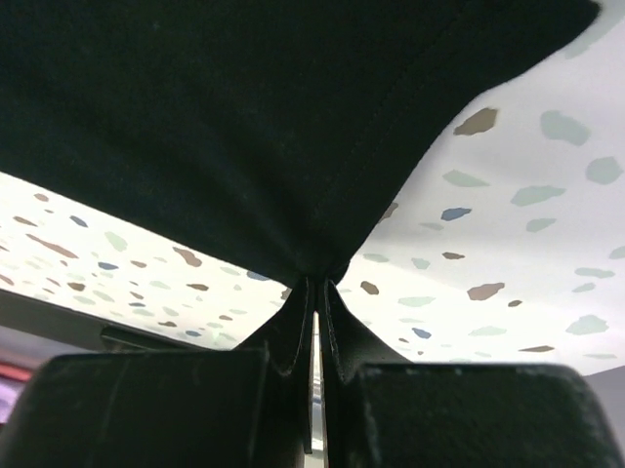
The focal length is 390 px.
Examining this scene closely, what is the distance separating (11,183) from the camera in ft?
0.625

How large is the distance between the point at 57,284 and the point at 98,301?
0.032 meters

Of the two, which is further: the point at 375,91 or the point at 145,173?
the point at 145,173

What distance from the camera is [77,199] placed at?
18.2cm

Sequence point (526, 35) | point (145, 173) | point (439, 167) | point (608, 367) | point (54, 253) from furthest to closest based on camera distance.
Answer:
point (54, 253) > point (608, 367) > point (145, 173) > point (439, 167) > point (526, 35)

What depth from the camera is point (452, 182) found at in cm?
13.2

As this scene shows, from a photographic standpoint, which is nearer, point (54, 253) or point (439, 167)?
point (439, 167)

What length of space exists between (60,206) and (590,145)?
0.233 meters

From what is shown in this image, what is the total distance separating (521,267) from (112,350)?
14.15 inches

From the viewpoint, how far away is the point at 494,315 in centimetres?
19.9

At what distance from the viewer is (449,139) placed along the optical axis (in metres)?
0.118

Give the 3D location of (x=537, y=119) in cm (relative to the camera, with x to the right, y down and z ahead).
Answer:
(6.1, -3.4, 10.6)

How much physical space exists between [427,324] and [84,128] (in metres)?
0.193

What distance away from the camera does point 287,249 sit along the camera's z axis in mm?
165

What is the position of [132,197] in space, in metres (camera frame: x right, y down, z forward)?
(-0.083, -0.019, 0.168)

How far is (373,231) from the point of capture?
16.3 cm

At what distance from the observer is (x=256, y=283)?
0.225 metres

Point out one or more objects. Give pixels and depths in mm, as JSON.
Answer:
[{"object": "black t-shirt", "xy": [245, 117], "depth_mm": 123}]
